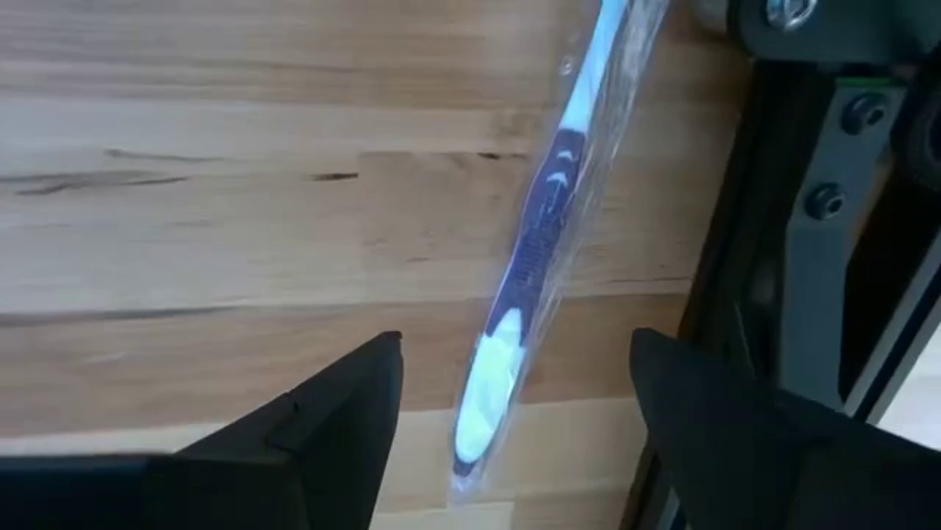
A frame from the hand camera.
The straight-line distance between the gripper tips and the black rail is 3.0 inches.
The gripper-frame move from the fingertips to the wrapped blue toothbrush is 0.2 inches to the right, 0.5 inches up and 1.3 inches forward.
